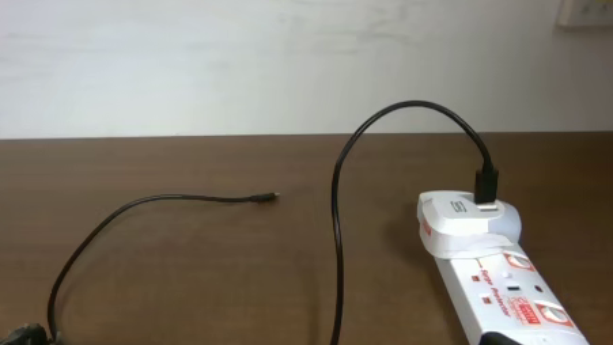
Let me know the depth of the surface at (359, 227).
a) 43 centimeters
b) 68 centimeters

a) 43 centimeters

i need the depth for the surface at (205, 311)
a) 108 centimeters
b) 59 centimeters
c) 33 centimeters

c) 33 centimeters

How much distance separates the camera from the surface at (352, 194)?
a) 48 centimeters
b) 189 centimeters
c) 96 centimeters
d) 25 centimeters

a) 48 centimeters

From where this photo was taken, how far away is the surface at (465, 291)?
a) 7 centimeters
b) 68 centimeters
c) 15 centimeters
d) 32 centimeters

d) 32 centimeters

